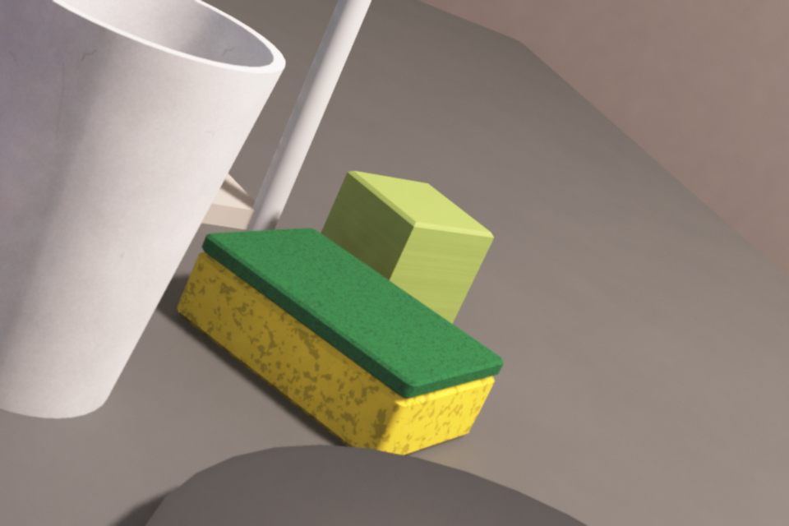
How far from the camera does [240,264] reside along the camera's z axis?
40.4 cm

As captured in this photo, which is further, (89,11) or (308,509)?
(89,11)

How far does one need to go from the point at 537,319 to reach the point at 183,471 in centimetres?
26.2

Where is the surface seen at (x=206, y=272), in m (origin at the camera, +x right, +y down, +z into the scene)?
(-0.060, 0.003, 0.412)

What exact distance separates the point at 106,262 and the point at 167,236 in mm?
16

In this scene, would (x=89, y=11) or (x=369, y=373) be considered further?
(x=369, y=373)

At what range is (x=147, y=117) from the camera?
29.5 cm

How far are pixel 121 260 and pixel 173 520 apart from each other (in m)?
0.07

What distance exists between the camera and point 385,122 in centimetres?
78.8

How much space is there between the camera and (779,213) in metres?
3.00

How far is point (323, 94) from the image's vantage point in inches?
19.65

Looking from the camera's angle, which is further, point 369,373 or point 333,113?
point 333,113

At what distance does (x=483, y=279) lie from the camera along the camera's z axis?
1.934 feet

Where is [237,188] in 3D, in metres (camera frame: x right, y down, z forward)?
(-0.065, -0.031, 0.533)

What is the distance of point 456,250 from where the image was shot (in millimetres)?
489

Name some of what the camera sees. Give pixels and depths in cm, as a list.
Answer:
- cube [409,237]: 47.0 cm

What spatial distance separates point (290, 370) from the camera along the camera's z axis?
1.299ft

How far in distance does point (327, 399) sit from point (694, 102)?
9.729ft
